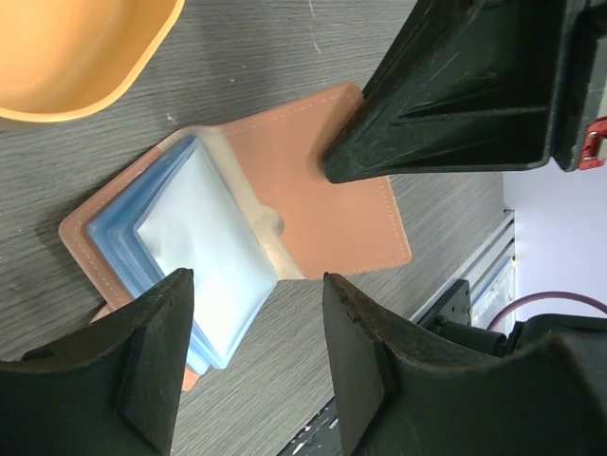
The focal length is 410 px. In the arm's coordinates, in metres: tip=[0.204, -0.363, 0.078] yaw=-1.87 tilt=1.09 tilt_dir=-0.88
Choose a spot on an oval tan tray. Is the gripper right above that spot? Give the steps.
Oval tan tray: pixel (2, 64)
Going straight down, the gripper lands at: (163, 265)
Error right in the picture ≈ -0.065 m
Error up in the picture ≈ 0.075 m
Picture right, in the arm's axes = (cos(yaw), sin(yaw)) = (cos(-1.87), sin(-1.87)) = (-0.295, -0.956)
Picture up, in the arm's axes = (-sin(yaw), cos(yaw)) = (0.956, -0.295)
Move = error right × picture right + error up × picture up = -0.065 × (-0.295, -0.956) + 0.075 × (0.956, -0.295) = (0.091, 0.040) m
Target = tip + move = (0.204, -0.363) + (0.091, 0.040) = (0.295, -0.323) m
Distance to move = √(0.091² + 0.040²) = 0.099 m
Lined up (within 0.02 m)? 0.099 ≥ 0.02, so no
